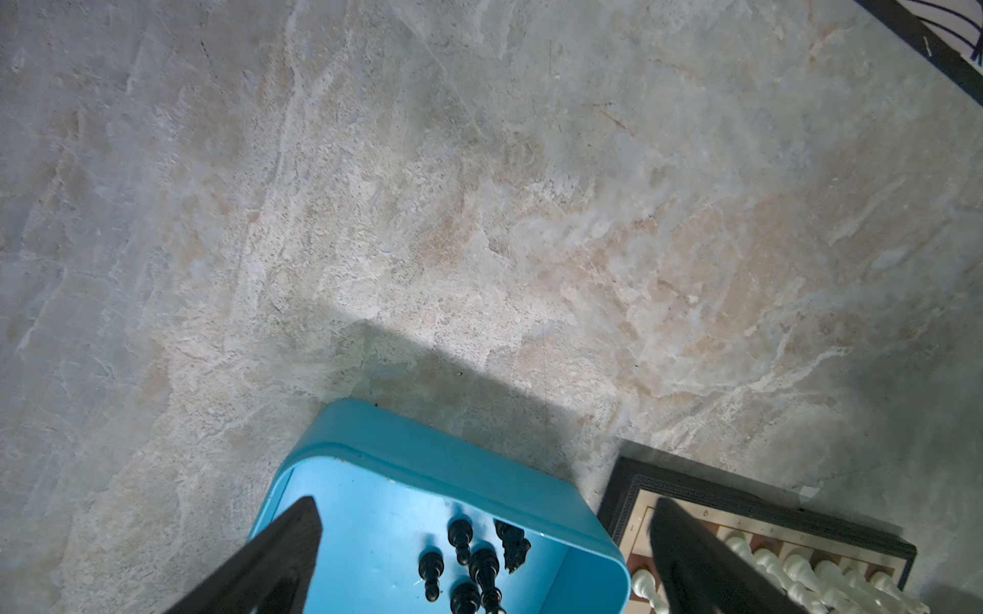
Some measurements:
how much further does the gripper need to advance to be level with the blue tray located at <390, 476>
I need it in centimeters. 4.4 centimeters
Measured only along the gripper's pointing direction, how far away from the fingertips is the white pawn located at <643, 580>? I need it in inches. 2.6 inches
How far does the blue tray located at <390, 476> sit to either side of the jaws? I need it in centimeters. left: 3.9 centimeters
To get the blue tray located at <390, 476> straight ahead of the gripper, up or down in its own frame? down
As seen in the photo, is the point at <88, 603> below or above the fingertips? below
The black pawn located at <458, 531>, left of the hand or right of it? left
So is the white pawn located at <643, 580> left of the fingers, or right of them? right
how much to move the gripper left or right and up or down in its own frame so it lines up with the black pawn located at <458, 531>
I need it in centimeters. left: 1.4 centimeters, down: 12.0 centimeters
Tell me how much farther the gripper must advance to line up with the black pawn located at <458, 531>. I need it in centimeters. 7.4 centimeters
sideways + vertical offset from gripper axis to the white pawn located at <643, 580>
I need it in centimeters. right: 10.6 centimeters, down: 15.9 centimeters
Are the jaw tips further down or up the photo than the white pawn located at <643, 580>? up
